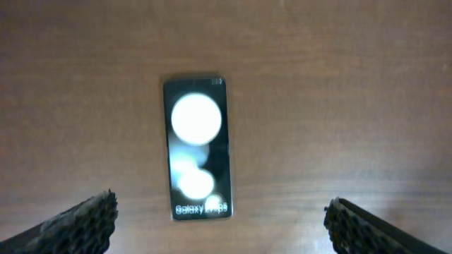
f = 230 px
Is the phone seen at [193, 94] less than 30 cm from where the fingers end? (yes/no)
Answer: Yes
